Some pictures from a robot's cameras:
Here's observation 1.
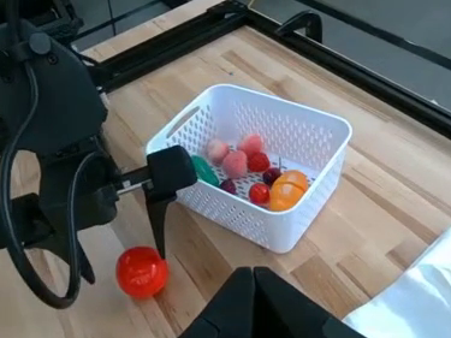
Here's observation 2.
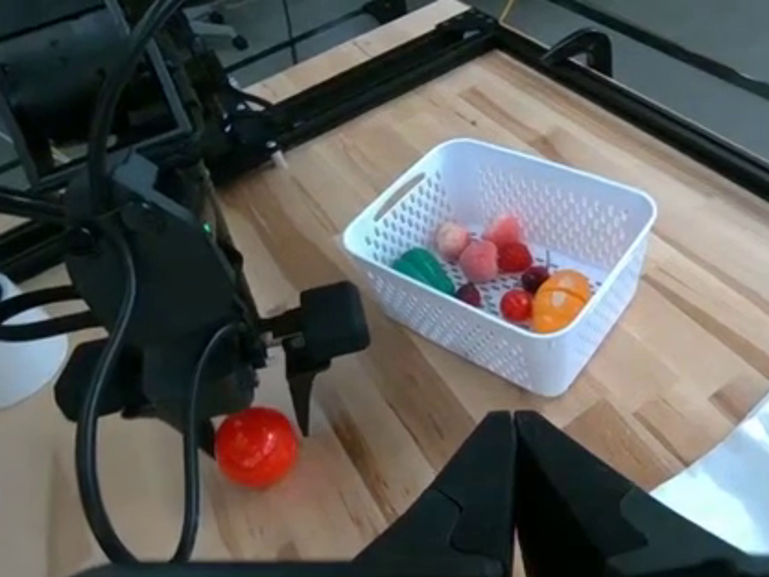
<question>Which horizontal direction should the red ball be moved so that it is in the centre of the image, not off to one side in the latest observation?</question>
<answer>right</answer>
